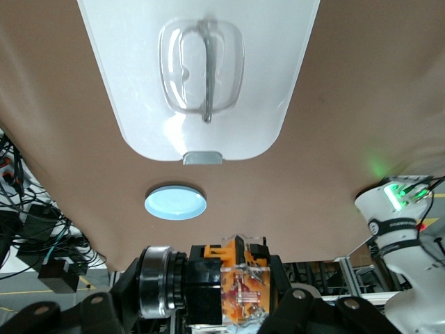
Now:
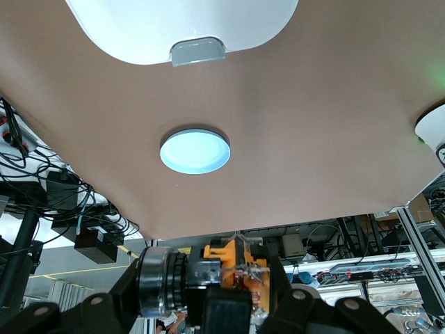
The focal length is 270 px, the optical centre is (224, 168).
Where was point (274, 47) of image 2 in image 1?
hidden
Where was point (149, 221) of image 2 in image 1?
[117, 254]
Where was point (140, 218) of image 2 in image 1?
[109, 251]
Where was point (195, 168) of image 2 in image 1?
[172, 214]
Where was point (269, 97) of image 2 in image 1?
[245, 169]
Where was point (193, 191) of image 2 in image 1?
[166, 232]
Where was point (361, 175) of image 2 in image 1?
[312, 231]
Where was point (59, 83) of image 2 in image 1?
[71, 141]
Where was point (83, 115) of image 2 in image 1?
[83, 165]
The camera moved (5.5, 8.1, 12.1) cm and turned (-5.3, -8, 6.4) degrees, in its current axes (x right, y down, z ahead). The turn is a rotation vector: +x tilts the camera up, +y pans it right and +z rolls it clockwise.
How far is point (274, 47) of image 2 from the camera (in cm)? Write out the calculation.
In image 1: hidden, so can't triangulate
Estimated depth ≈ 49.3 cm
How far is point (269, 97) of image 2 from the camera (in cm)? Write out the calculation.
In image 1: (245, 169)
Lens distortion: small
Corrected for the turn = (245, 169) rotated by (5.3, 8, -6.4) degrees = (282, 139)
Disparity in y = 139 - 97 = 42 px
Pixels from centre = 139 - 168 = -29 px
Depth = (focal length * move down - pixels from centre * move ahead) / disparity = (270 * 8.1 - (-29) * 12.1) / 42 = (2187 - (-350.9)) / 42 = 2537.9 / 42 = 60.4 cm
